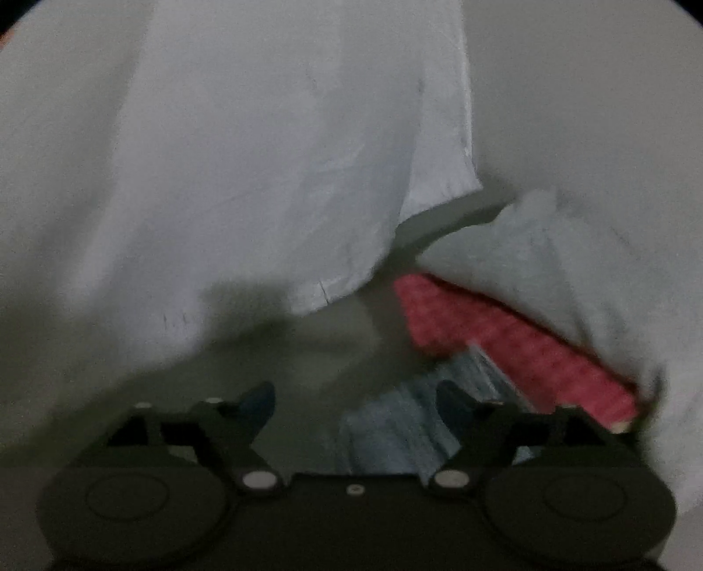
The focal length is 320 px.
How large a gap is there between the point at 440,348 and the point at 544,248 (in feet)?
0.35

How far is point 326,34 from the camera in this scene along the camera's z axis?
0.779 ft

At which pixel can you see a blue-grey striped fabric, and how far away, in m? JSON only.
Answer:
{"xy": [394, 421], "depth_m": 0.175}

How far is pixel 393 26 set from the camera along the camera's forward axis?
262mm

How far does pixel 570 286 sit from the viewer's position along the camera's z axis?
0.17 m

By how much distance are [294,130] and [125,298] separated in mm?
244

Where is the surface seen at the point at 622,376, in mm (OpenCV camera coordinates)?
(170, 47, 145)

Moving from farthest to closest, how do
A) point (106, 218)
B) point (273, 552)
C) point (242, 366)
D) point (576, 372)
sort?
point (242, 366), point (106, 218), point (576, 372), point (273, 552)

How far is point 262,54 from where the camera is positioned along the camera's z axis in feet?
0.73

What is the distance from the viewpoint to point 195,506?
0.04 metres

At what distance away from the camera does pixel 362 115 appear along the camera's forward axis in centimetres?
29.7

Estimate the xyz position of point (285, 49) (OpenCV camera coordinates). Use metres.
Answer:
(-0.059, -0.233, 0.229)

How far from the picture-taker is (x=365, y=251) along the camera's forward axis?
363 millimetres

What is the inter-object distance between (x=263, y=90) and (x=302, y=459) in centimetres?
32.0

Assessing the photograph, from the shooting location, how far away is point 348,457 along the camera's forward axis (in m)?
0.17

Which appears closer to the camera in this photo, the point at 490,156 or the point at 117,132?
the point at 117,132

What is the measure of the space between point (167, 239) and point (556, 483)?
1.070 ft

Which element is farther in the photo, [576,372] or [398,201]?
[398,201]
